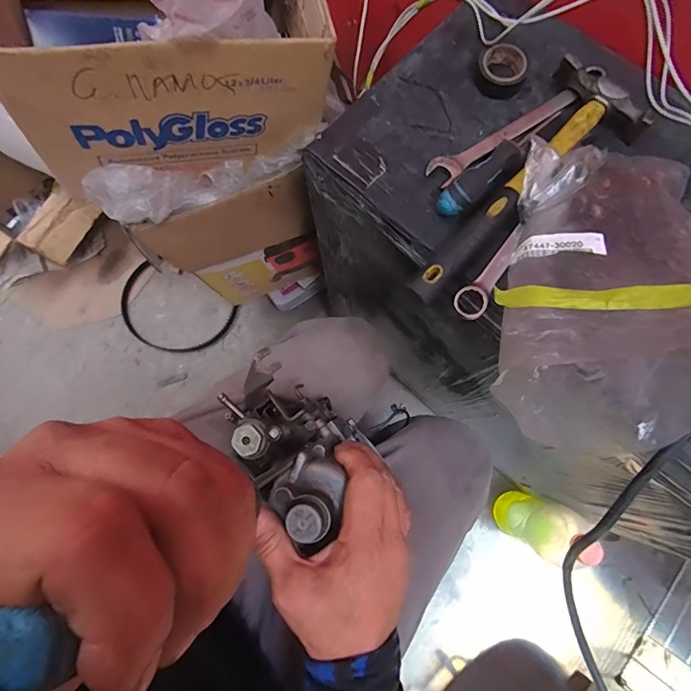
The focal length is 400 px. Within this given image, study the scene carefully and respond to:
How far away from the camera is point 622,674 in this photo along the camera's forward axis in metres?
0.797

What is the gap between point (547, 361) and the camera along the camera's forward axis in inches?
8.57

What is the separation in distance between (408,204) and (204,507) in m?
0.343

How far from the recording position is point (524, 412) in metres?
0.285

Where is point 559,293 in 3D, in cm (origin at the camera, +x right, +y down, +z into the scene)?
(13.1, -3.1, 24.6)

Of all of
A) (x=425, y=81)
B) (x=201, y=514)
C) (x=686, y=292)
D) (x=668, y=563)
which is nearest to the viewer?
(x=201, y=514)

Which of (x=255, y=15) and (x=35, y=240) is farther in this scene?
(x=35, y=240)

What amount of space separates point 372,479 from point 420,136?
333mm

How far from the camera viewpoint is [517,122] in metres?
0.399

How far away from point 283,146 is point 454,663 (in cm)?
99.4

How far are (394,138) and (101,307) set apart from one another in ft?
3.017

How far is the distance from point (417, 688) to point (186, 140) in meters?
1.044

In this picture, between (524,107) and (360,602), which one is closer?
(360,602)

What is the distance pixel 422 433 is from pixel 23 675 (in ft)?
1.341

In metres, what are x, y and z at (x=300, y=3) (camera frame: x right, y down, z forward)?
(-0.053, -0.408, 0.482)

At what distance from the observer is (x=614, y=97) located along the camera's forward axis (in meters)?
0.376

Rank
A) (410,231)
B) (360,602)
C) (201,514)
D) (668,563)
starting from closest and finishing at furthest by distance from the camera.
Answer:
(201,514), (360,602), (410,231), (668,563)

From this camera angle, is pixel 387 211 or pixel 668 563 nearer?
pixel 387 211

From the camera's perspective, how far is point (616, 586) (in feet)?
2.718

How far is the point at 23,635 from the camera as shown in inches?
3.40

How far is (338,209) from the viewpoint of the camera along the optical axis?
0.441 meters

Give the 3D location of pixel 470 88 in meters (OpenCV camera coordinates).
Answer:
(0.130, -0.267, 0.421)

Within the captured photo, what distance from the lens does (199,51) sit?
1.275 ft
